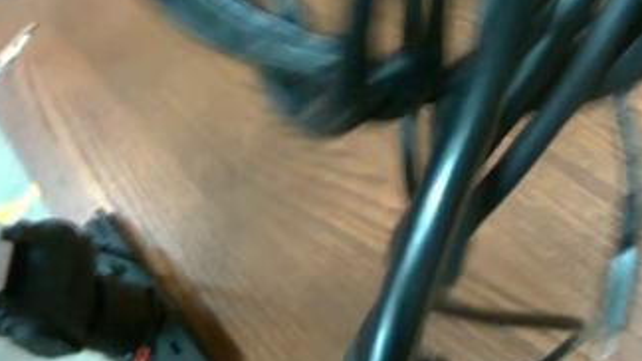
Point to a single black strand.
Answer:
[423,256]

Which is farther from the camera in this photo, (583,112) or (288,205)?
(288,205)

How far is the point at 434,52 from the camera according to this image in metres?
0.093

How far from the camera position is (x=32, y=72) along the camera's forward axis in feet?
2.936

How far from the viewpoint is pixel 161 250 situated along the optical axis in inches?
24.59

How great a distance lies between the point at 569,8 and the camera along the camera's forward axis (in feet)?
0.251

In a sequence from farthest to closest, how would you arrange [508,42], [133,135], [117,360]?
1. [133,135]
2. [117,360]
3. [508,42]

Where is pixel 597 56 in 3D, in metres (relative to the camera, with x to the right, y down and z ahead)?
(0.035, -0.015, 0.078)

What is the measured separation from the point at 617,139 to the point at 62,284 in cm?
39.6

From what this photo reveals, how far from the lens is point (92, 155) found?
2.443 feet

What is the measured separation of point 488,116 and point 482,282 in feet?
1.263

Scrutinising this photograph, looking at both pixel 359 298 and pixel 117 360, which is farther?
pixel 117 360

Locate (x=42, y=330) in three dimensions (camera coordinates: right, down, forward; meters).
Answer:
(-0.188, 0.102, 0.448)

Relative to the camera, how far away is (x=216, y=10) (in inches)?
4.39

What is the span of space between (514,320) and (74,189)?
20.44 inches

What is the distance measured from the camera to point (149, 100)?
73.2 cm

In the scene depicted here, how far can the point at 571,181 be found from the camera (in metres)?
0.438

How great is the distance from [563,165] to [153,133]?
437mm
